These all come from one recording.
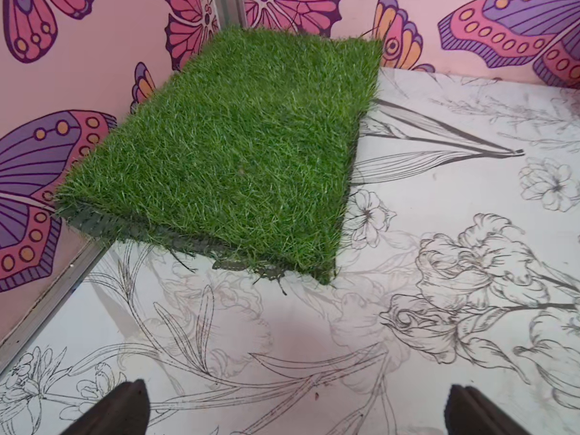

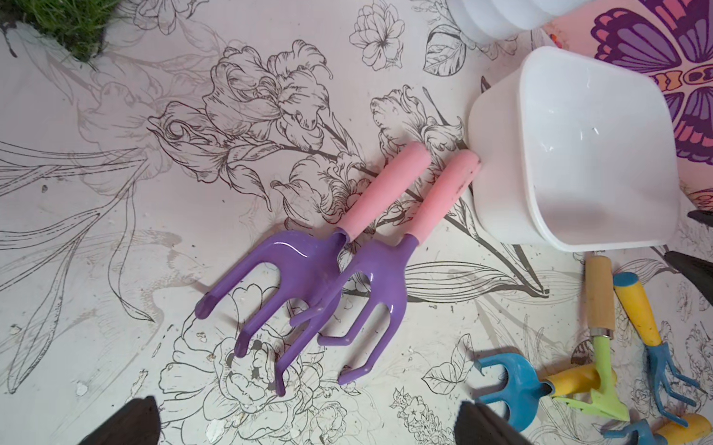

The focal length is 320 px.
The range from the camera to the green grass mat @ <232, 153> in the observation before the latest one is 304 millimeters.
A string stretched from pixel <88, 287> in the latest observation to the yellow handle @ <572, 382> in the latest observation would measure 431 millimeters.
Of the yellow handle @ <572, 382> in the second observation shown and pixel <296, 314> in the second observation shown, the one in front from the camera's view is pixel <296, 314> in the second observation shown.
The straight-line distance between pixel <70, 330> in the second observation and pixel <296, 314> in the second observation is 133 millimeters.
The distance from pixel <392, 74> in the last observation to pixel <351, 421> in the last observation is 272 millimeters.
